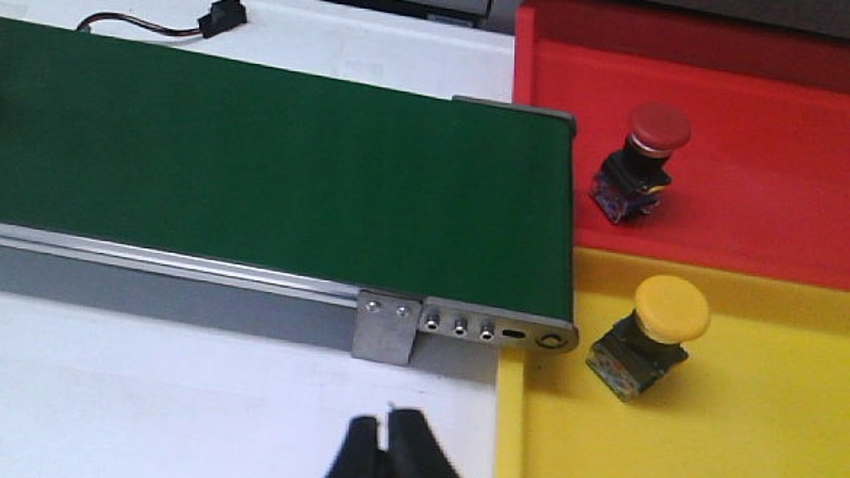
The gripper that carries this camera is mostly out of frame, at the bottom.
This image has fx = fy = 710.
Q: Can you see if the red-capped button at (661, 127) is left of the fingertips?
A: No
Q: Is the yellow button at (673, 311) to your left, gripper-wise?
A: No
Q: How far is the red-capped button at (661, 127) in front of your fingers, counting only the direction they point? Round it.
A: 34 cm
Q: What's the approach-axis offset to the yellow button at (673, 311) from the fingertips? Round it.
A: 23 cm
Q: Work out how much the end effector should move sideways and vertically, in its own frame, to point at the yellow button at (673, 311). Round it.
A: 14 cm right, then 7 cm down
